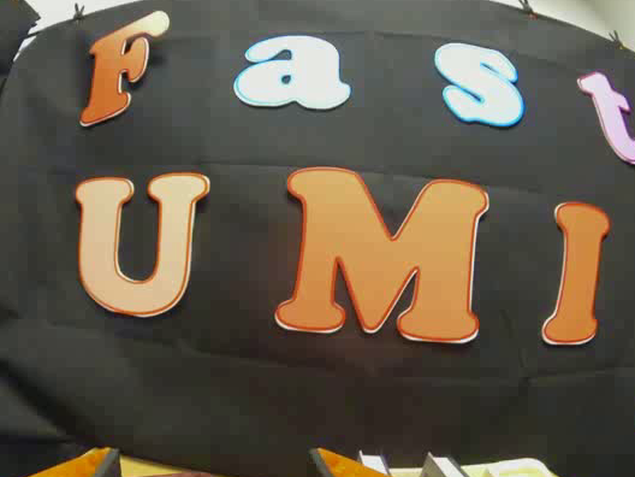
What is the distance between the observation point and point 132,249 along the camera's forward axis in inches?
26.54

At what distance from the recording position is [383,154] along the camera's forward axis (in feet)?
2.355

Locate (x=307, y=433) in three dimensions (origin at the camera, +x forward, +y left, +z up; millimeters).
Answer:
(653, -2, -417)

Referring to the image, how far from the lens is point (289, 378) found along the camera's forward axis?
0.659 meters

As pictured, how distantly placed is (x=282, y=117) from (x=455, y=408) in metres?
0.729

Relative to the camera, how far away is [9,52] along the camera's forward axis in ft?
2.252

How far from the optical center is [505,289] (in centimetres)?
68.3

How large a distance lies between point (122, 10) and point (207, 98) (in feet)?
1.412

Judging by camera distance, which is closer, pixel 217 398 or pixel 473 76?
pixel 217 398

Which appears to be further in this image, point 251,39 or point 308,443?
point 251,39

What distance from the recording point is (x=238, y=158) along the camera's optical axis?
707 millimetres

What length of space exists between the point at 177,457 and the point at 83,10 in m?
1.333

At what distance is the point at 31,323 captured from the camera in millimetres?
620

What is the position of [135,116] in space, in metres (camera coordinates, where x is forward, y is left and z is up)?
(0.713, 0.365, 0.307)

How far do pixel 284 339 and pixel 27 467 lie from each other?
0.709 metres

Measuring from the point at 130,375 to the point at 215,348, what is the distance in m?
0.194

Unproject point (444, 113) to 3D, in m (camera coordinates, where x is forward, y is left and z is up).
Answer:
(0.735, -0.277, 0.289)

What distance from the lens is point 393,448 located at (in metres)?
0.658

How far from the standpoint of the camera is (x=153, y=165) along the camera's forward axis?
697mm

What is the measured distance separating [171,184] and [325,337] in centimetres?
43.1

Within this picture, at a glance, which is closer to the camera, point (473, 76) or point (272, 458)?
point (272, 458)
